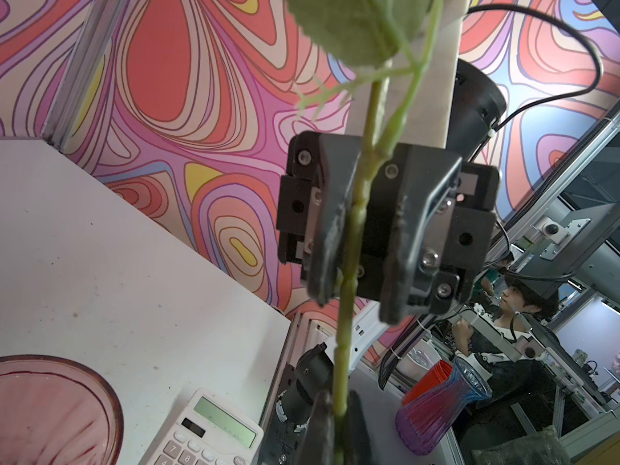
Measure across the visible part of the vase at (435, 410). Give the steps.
Actual span ≈ 23.3 cm
Edges: (403, 441), (477, 373)
Span in the image = sqrt((477 - 403)^2 + (441 - 373)^2) = 100 px
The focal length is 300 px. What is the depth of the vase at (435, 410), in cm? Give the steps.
Depth = focal length * actual span / span in the image = 300 * 23.3 / 100 = 69.9 cm
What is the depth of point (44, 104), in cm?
67.3
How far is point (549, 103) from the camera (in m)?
0.671
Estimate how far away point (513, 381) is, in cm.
131.0
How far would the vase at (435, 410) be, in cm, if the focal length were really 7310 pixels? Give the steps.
Depth = focal length * actual span / span in the image = 7310 * 23.3 / 100 = 1703.2 cm
